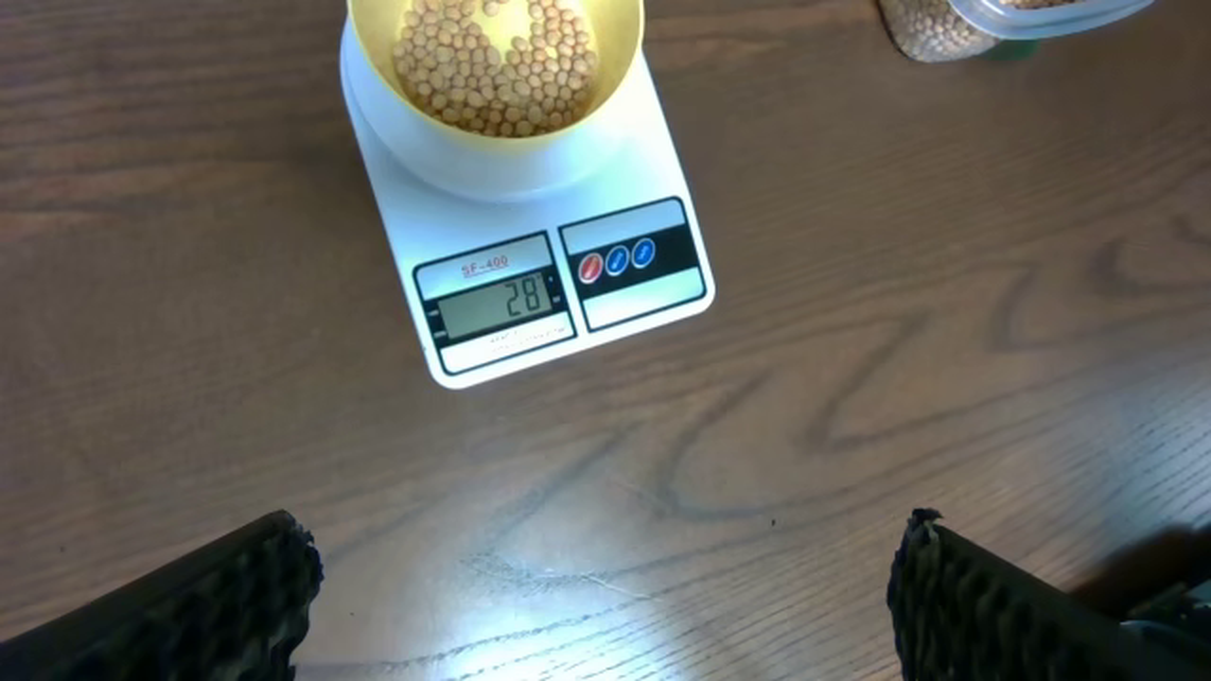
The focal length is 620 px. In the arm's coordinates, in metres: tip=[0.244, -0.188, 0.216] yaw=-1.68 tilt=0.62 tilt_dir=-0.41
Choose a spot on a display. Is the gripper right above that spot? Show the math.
Display: at (477, 311)
Spot straight below the gripper: (513, 464)
Offset right in the picture ≈ -0.020 m
Offset up in the picture ≈ 0.074 m
Picture right, in the arm's axes = (cos(yaw), sin(yaw)) = (cos(-1.68), sin(-1.68)) = (-0.109, -0.994)
Picture up, in the arm's axes = (-sin(yaw), cos(yaw)) = (0.994, -0.109)
Move = offset right × picture right + offset up × picture up = -0.020 × (-0.109, -0.994) + 0.074 × (0.994, -0.109) = (0.076, 0.012) m
Goal = tip + move = (0.244, -0.188) + (0.076, 0.012) = (0.320, -0.176) m
Length of the move = √(0.076² + 0.012²) = 0.077 m
Lined up (within 0.02 m)? 0.077 ≥ 0.02, so no
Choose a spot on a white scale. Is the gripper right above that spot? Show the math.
White scale: at (540, 277)
Spot straight below the gripper: (513, 464)
Offset right in the picture ≈ 0.009 m
Offset up in the picture ≈ 0.093 m
Picture right, in the arm's axes = (cos(yaw), sin(yaw)) = (cos(-1.68), sin(-1.68)) = (-0.109, -0.994)
Picture up, in the arm's axes = (-sin(yaw), cos(yaw)) = (0.994, -0.109)
Move = offset right × picture right + offset up × picture up = 0.009 × (-0.109, -0.994) + 0.093 × (0.994, -0.109) = (0.091, -0.019) m
Goal = tip + move = (0.244, -0.188) + (0.091, -0.019) = (0.335, -0.207) m
Length of the move = √(0.091² + (-0.019)²) = 0.093 m
Lined up (within 0.02 m)? 0.093 ≥ 0.02, so no
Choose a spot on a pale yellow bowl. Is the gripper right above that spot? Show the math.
Pale yellow bowl: at (381, 27)
Spot straight below the gripper: (513, 464)
Offset right in the picture ≈ -0.066 m
Offset up in the picture ≈ 0.187 m
Picture right, in the arm's axes = (cos(yaw), sin(yaw)) = (cos(-1.68), sin(-1.68)) = (-0.109, -0.994)
Picture up, in the arm's axes = (-sin(yaw), cos(yaw)) = (0.994, -0.109)
Move = offset right × picture right + offset up × picture up = -0.066 × (-0.109, -0.994) + 0.187 × (0.994, -0.109) = (0.193, 0.045) m
Goal = tip + move = (0.244, -0.188) + (0.193, 0.045) = (0.437, -0.143) m
Length of the move = √(0.193² + 0.045²) = 0.198 m
Lined up (within 0.02 m)? 0.198 ≥ 0.02, so no
